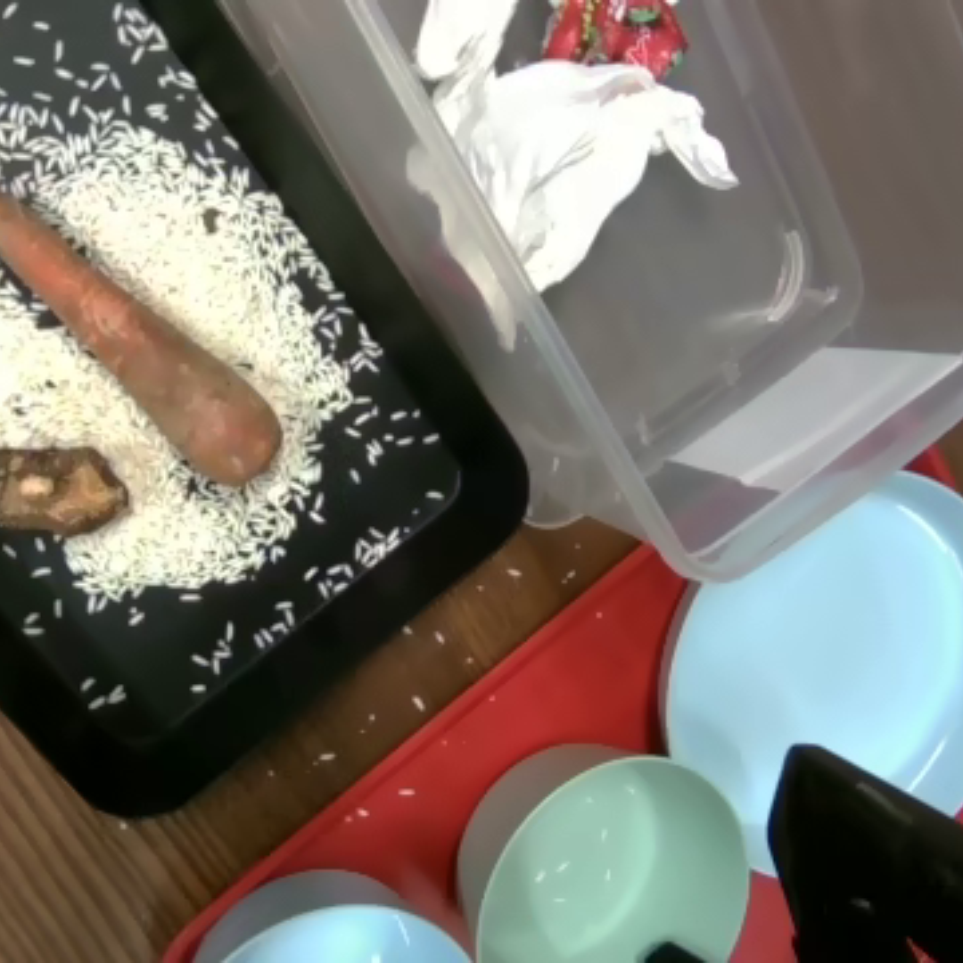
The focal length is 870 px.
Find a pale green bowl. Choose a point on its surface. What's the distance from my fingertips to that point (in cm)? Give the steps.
Where the fingertips would meet: pixel (350, 791), depth ≈ 9.5 cm
Pale green bowl: pixel (603, 865), depth ≈ 36.5 cm
Ahead = object depth − fingertip depth = 36.5 − 9.5 = 27.0 cm
Right of the fingertips ≈ 10.4 cm
Down from the fingertips ≈ 12.7 cm
Distance = √(ahead² + right² + down²) = √(27.0² + 10.4² + 12.7²) = 31.6 cm
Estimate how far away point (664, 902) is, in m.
0.365
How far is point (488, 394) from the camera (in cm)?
30.4
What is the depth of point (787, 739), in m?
0.390
